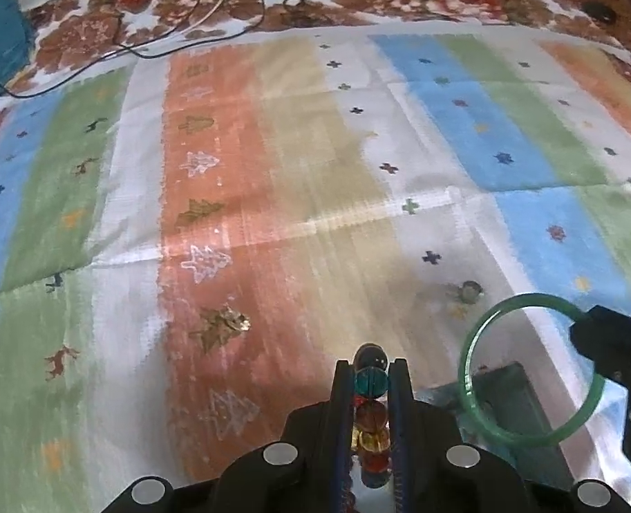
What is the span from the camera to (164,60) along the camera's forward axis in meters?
0.57

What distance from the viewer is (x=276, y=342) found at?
31.4 centimetres

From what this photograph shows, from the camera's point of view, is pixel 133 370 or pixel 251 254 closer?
pixel 133 370

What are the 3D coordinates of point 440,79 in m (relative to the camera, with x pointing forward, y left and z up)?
(0.546, -0.170, 0.252)

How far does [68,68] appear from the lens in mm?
596

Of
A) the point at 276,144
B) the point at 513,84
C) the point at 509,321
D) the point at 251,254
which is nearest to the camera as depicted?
the point at 509,321

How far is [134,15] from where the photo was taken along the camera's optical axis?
0.68m

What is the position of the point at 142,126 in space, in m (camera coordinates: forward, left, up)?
(0.475, 0.215, 0.159)

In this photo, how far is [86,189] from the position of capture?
414mm

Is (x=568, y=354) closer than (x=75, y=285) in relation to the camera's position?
Yes

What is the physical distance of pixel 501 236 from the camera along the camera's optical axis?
1.207 feet

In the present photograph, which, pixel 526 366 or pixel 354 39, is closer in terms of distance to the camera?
pixel 526 366

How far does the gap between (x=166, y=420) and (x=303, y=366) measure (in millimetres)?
108

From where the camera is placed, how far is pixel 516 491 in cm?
6.1

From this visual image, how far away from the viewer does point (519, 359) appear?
295mm

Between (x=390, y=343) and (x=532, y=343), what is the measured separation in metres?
0.12

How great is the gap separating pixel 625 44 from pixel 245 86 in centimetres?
88.8

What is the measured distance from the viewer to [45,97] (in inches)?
21.48

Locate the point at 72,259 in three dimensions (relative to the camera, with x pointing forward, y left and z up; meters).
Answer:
(0.356, 0.231, -0.001)

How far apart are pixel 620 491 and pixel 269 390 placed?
27.2cm

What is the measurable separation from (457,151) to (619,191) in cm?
21.6

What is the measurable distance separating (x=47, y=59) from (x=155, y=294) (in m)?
0.63

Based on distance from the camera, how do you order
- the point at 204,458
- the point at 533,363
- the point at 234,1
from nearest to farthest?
the point at 204,458
the point at 533,363
the point at 234,1
